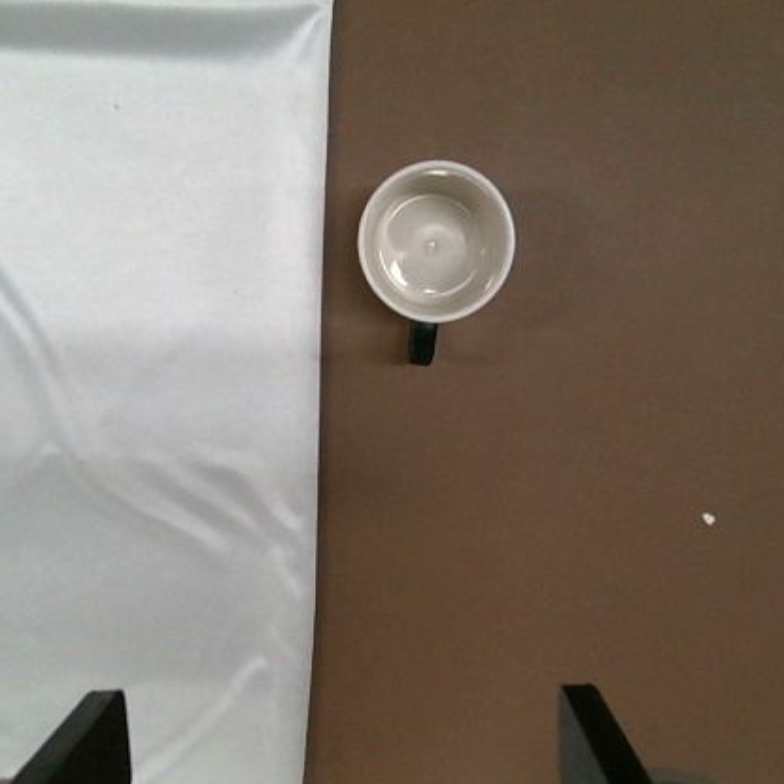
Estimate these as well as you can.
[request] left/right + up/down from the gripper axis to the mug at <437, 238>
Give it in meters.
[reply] Right 0.05 m, up 0.15 m.
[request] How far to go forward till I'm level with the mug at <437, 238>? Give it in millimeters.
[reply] 374 mm.
